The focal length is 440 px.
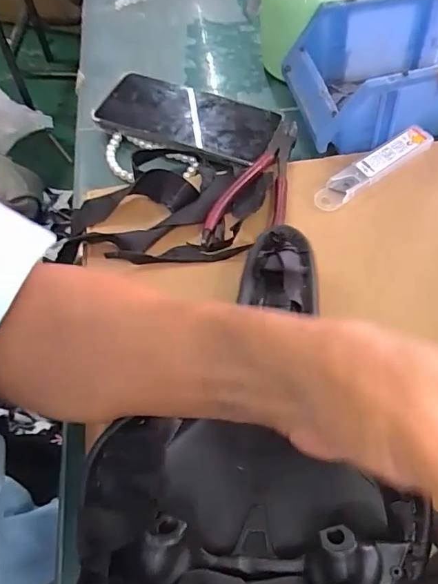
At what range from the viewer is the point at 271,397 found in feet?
0.53

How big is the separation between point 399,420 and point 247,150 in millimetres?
336

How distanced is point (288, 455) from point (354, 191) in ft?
0.75

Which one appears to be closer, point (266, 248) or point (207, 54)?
point (266, 248)

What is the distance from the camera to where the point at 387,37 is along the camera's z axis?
17.11 inches

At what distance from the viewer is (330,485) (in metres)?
0.22

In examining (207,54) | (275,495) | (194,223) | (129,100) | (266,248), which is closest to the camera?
(275,495)

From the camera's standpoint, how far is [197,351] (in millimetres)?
183

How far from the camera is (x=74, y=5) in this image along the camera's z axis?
5.650 ft

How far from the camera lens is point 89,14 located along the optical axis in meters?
0.58

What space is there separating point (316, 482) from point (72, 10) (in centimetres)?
192.6

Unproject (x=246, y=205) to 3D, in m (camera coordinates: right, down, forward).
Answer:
(0.029, -0.068, 0.374)

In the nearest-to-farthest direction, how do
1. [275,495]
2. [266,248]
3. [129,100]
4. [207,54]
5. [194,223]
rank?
[275,495]
[266,248]
[194,223]
[129,100]
[207,54]

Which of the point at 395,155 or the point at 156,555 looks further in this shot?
the point at 395,155

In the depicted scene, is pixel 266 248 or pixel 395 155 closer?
pixel 266 248

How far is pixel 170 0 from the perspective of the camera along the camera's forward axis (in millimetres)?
602

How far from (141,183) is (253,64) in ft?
0.71

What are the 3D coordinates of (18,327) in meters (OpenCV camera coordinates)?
(-0.090, 0.020, 0.236)

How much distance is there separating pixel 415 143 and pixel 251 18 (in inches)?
11.00

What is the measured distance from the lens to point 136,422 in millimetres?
236

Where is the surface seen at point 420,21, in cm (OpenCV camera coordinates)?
(20.3, -26.3, 42.4)

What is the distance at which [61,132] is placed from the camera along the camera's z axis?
174.9cm

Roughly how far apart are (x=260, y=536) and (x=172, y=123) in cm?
36.2
